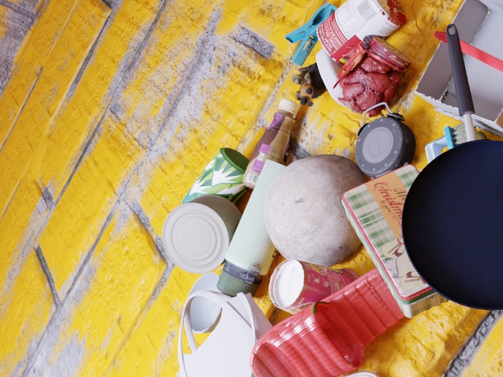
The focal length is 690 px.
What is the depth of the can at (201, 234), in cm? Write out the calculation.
Edges: (162, 228), (236, 228)
Physical size ≈ 12.8 cm
Size in pixels = 236 - 162 = 74 px
Depth = focal length × physical size / size in pixels = 690 × 12.8 / 74 = 119.4 cm
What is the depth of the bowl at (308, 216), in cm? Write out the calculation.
Edges: (316, 155), (316, 264)
Physical size ≈ 16.2 cm
Size in pixels = 264 - 155 = 109 px
Depth = focal length × physical size / size in pixels = 690 × 16.2 / 109 = 102.6 cm
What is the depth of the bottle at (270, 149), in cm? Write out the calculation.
Edges: (288, 99), (252, 188)
Physical size ≈ 16.8 cm
Size in pixels = √((288 - 252)² + (188 - 99)²) = 96 px
Depth = focal length × physical size / size in pixels = 690 × 16.8 / 96 = 120.8 cm
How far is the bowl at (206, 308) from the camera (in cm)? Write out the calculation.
Edges: (205, 273), (205, 333)
Physical size ≈ 10.4 cm
Size in pixels = 333 - 273 = 60 px
Depth = focal length × physical size / size in pixels = 690 × 10.4 / 60 = 119.6 cm
